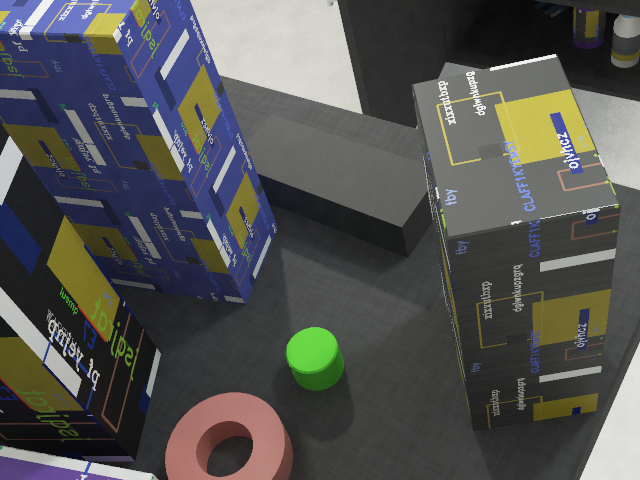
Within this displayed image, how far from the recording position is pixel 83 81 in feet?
1.277

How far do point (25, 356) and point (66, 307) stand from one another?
0.034 metres

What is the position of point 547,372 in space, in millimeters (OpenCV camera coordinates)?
(110, 64, 395)

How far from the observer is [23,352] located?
1.231 ft

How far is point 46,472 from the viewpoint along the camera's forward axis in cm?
42.5

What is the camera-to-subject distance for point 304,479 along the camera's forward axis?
0.442m

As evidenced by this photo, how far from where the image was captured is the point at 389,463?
0.437 m

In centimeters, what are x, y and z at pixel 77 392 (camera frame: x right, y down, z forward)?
(-12.1, 7.6, 41.0)

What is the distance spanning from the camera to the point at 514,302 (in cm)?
34.7

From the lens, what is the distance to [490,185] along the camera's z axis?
1.055 ft

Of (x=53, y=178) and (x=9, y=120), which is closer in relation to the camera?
(x=9, y=120)

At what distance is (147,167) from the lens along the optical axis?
430 mm

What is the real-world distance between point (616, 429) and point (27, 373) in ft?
2.991

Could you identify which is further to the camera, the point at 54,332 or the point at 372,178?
the point at 372,178

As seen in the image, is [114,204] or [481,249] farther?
[114,204]

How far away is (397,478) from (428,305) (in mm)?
109

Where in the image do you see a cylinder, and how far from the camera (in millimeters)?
[315,358], 461 millimeters

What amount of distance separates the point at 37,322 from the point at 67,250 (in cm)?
4.4
